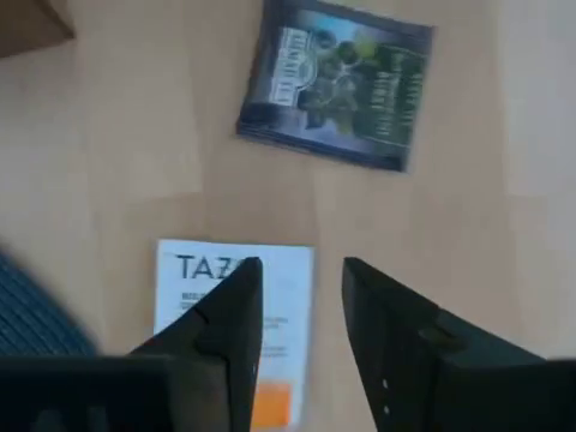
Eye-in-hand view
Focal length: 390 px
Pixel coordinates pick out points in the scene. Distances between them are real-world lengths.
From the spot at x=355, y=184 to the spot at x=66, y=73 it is 132 mm.
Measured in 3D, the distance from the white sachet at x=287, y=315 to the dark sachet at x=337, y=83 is 103 mm.
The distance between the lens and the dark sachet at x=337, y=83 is 170 mm.
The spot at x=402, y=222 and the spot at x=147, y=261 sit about 115 mm from each other.
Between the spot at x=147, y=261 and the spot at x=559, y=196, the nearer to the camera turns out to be the spot at x=147, y=261.
